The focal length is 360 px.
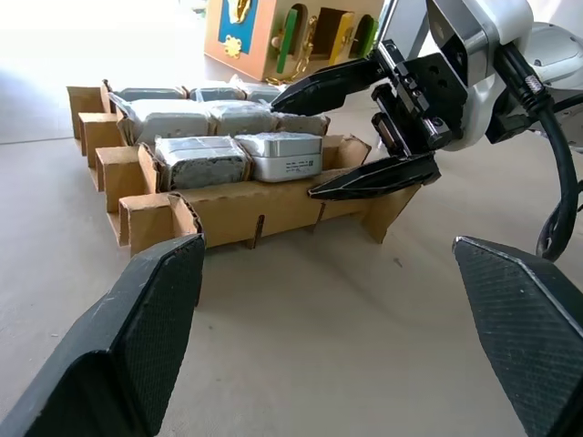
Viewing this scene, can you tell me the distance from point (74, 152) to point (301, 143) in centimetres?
14.6

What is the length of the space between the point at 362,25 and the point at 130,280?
23.92 inches

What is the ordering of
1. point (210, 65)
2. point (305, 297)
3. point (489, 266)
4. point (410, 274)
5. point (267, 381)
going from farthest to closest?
point (210, 65)
point (410, 274)
point (305, 297)
point (267, 381)
point (489, 266)

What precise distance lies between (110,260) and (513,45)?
0.663 ft

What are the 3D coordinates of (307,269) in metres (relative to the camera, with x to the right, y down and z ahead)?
(0.008, 0.027, 0.203)

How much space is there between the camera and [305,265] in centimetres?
20.5

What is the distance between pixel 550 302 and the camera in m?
0.065

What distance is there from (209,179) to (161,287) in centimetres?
12.0

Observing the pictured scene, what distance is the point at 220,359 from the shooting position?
0.473ft

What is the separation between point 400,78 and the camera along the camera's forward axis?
0.203 metres

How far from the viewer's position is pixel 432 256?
24.4 cm

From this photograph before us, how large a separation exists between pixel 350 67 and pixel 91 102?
16.6 cm

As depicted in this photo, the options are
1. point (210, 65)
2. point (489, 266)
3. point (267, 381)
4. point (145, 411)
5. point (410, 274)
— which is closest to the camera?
point (145, 411)

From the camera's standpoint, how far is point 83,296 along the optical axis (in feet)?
0.486

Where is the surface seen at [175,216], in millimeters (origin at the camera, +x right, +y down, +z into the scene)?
(-54, -2, 165)

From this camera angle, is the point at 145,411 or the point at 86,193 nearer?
the point at 145,411

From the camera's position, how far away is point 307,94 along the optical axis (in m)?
0.221

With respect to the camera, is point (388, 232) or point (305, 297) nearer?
point (305, 297)

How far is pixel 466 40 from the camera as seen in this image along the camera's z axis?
151 millimetres

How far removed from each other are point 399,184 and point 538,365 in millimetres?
144

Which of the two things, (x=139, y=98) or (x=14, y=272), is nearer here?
(x=14, y=272)

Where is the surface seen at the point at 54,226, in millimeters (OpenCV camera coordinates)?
(-116, 3, 172)

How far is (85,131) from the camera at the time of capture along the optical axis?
202 millimetres
